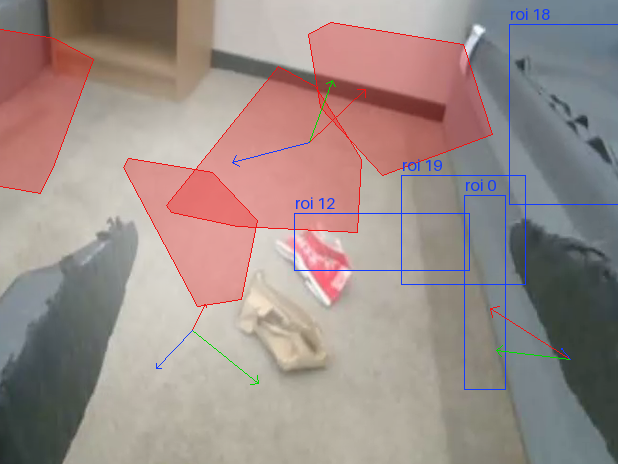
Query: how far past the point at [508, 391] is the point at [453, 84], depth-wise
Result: approximately 0.731 m
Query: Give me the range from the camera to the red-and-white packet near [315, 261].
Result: approximately 0.871 m
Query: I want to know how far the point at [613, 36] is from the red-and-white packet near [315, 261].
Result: approximately 1.018 m
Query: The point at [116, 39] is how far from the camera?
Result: approximately 1.455 m
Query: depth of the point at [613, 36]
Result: approximately 1.288 m
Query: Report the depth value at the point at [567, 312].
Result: approximately 0.103 m
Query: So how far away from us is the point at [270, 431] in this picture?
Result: approximately 0.621 m
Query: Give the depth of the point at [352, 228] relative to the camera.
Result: approximately 1.035 m
